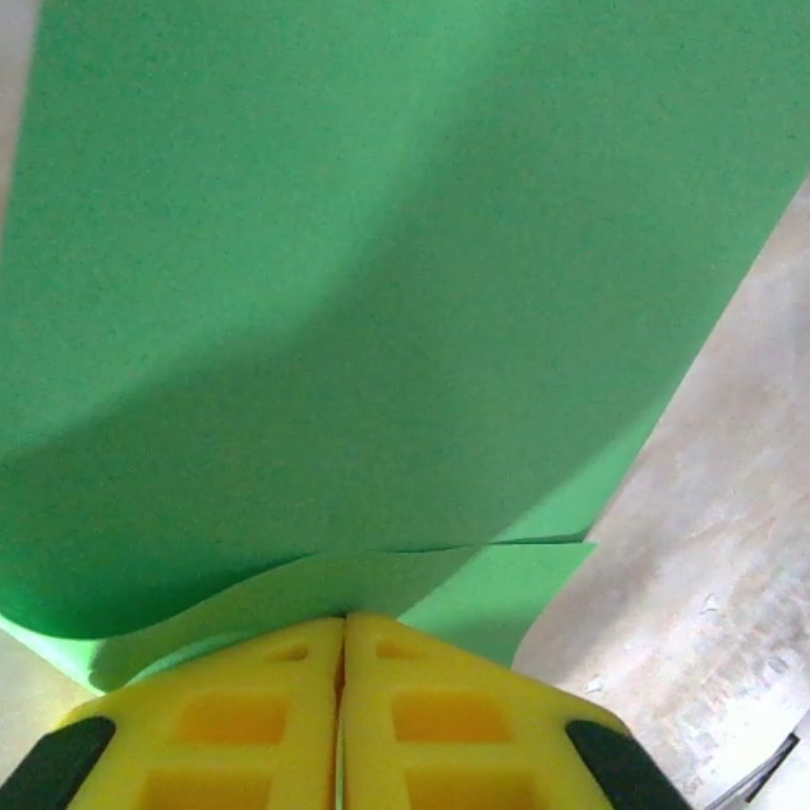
### Determine how far the end effector tips are from the green paper at pixel (494, 590).
around 1.2 in

